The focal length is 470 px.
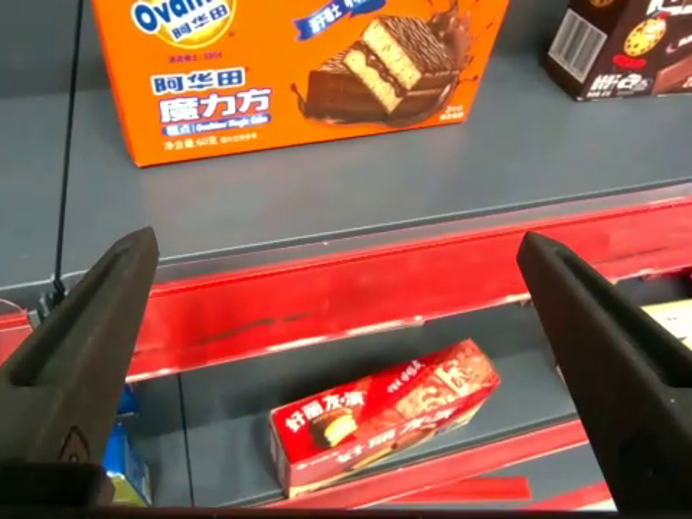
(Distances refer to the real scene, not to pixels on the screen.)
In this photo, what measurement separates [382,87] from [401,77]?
0.033ft

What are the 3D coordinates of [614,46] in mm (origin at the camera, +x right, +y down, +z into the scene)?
(149, -118, 274)

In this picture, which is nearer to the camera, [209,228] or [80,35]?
[209,228]

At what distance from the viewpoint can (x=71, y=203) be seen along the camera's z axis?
20.2cm

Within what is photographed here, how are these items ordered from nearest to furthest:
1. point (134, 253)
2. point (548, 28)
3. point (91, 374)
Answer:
point (91, 374), point (134, 253), point (548, 28)

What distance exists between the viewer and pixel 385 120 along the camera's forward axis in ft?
0.818

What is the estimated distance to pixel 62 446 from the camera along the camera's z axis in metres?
0.070

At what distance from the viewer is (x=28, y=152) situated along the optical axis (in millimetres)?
219

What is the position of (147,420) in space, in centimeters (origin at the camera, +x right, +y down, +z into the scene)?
(-23.3, 18.9, 53.7)

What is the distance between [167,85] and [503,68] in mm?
217

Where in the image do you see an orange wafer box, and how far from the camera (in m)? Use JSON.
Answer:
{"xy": [296, 72], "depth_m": 0.211}

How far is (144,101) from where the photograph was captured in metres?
0.195

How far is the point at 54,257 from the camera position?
0.602 feet

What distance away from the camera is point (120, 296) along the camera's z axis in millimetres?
94

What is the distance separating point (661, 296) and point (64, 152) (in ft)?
2.477

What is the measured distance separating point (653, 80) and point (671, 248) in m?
0.106

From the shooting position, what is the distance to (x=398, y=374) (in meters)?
0.501
